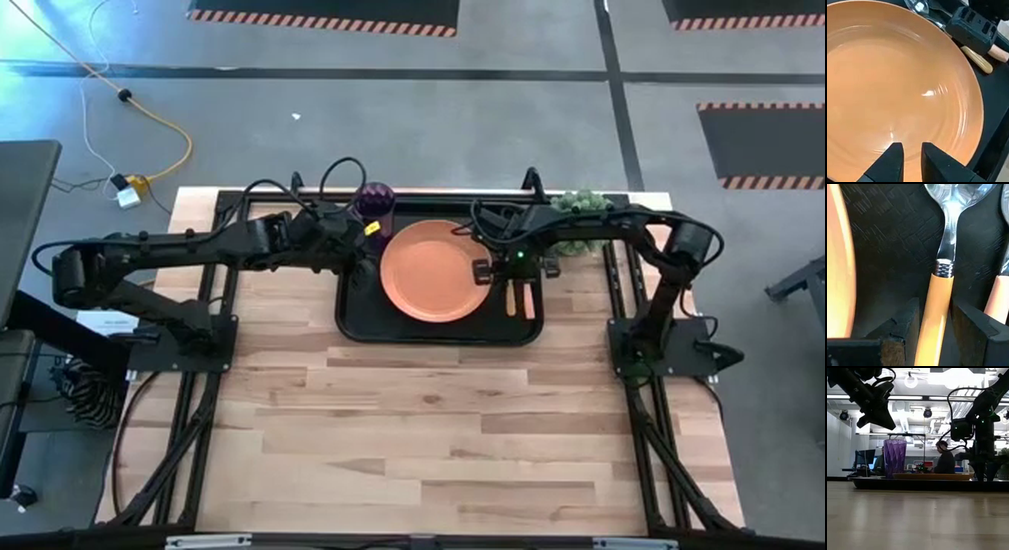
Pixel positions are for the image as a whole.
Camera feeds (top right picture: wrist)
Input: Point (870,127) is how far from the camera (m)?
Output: 0.284 meters
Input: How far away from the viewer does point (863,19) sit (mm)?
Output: 337 millimeters
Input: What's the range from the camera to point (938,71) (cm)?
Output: 35.9 centimeters
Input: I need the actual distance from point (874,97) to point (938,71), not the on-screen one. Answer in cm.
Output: 10.3 centimeters
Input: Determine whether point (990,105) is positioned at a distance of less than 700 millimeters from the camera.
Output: yes
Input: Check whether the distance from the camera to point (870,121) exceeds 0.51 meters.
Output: no
